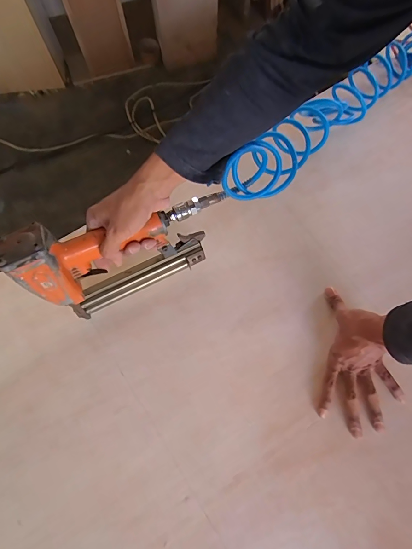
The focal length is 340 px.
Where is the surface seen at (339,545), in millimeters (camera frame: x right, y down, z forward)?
(177, 359, 448)

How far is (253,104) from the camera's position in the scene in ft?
1.221

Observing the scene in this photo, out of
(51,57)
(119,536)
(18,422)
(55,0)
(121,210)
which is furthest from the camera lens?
(51,57)

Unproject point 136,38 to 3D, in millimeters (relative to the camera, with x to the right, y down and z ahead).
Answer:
(-271, -918, 1315)

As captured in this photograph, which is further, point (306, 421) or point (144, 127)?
point (144, 127)

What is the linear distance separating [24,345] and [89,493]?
0.231 m

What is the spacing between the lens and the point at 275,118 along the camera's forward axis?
39.5 cm

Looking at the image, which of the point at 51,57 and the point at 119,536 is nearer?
the point at 119,536

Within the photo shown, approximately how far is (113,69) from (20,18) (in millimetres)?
310

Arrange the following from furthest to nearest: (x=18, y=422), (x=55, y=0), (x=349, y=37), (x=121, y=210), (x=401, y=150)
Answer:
1. (x=55, y=0)
2. (x=401, y=150)
3. (x=18, y=422)
4. (x=121, y=210)
5. (x=349, y=37)

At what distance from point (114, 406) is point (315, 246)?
41.4 centimetres

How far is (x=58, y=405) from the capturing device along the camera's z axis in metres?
0.501

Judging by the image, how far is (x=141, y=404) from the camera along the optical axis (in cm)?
50.3

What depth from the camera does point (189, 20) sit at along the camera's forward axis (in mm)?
1101

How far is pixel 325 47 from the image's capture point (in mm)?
315

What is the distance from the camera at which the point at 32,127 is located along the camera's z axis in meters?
1.224

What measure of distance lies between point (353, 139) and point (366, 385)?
468mm

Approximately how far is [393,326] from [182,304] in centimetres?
30.2

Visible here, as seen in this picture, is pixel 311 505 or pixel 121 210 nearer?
pixel 121 210

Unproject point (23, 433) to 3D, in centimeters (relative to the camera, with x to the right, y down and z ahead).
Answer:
(-25.6, 22.3, 49.0)

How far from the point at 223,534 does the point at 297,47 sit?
57.9 cm

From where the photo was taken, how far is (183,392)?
20.15 inches

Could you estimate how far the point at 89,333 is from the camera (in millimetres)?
536
